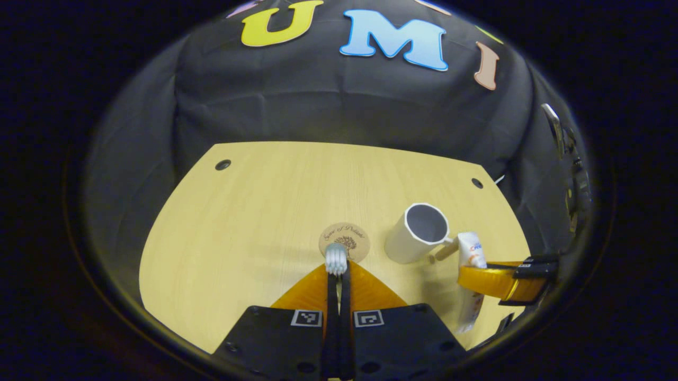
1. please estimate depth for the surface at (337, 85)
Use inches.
About 16.2in.
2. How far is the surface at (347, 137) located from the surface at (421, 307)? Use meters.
About 0.570m.
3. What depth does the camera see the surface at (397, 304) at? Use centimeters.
About 7.3cm.
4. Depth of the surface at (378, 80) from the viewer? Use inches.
About 15.2in.
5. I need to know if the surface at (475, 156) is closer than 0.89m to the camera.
Yes.
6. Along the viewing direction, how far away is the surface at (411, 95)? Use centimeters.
About 41.4cm.
